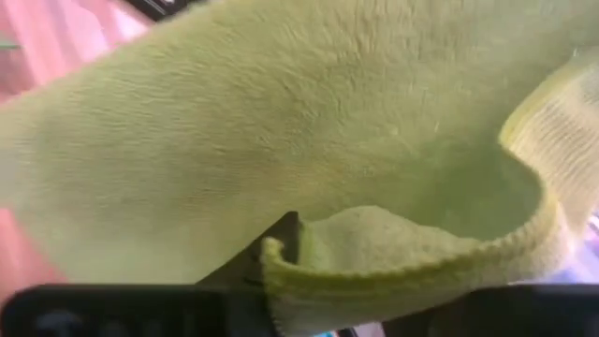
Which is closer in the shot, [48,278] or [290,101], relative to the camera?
[290,101]

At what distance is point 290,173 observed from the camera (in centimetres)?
13.0

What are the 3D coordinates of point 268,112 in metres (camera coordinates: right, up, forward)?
(-0.013, 0.023, 0.123)

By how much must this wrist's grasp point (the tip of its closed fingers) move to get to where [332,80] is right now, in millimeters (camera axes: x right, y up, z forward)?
(2, 55, 13)

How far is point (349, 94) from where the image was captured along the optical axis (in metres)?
0.125

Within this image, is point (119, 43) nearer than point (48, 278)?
No

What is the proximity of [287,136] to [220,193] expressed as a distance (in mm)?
38

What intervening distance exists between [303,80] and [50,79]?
257mm

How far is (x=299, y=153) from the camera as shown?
12.8 centimetres

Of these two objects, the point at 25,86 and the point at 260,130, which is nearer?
the point at 260,130

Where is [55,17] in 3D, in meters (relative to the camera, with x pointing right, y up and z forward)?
(-0.251, 0.157, 0.309)

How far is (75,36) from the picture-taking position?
1.046 ft

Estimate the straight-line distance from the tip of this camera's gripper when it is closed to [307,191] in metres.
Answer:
0.026

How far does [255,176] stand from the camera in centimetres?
12.9

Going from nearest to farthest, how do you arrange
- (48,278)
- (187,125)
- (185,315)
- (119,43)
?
(185,315) → (187,125) → (48,278) → (119,43)

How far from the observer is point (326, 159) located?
13.0cm

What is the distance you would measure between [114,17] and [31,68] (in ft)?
0.709

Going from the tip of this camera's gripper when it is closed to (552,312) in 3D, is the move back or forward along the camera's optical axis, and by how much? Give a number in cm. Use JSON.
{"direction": "back", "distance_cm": 6.9}

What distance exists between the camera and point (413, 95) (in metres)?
0.127

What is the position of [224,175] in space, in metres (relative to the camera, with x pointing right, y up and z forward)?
(-0.032, -0.002, 0.127)

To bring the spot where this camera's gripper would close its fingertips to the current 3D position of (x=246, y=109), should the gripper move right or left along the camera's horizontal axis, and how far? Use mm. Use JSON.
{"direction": "left", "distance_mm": 32}

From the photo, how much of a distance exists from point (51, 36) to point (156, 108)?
0.269 m

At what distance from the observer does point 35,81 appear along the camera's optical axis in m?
0.241

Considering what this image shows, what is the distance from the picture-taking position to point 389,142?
0.424 feet

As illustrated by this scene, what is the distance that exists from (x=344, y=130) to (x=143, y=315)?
0.345 ft

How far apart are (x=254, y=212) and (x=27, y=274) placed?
138 mm

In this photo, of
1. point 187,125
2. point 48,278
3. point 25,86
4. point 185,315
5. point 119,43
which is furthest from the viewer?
point 119,43
